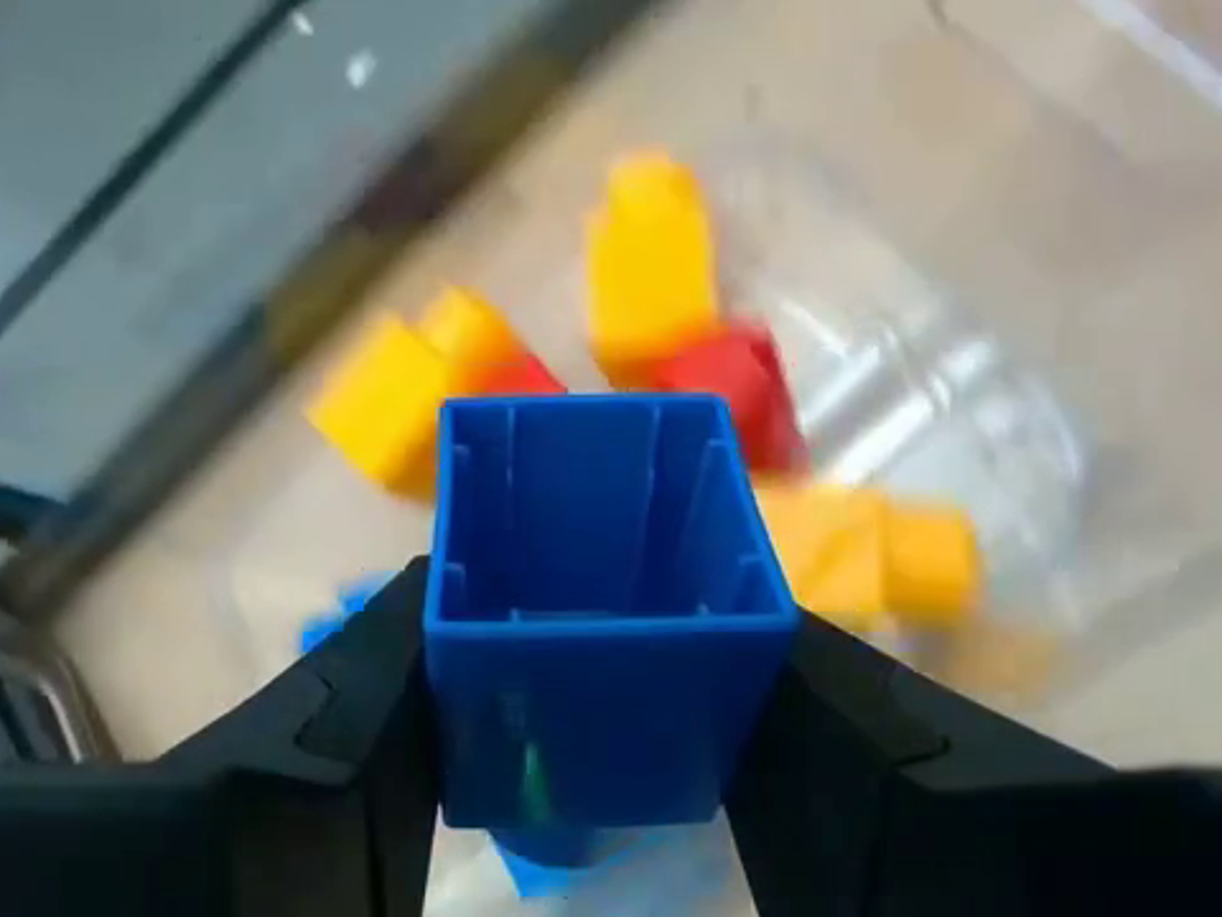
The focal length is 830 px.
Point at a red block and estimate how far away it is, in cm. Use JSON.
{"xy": [726, 365], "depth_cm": 17.3}
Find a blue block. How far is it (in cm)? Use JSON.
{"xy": [607, 599], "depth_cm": 11.0}
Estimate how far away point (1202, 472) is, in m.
0.19
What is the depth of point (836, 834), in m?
0.07
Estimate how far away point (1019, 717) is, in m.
0.19
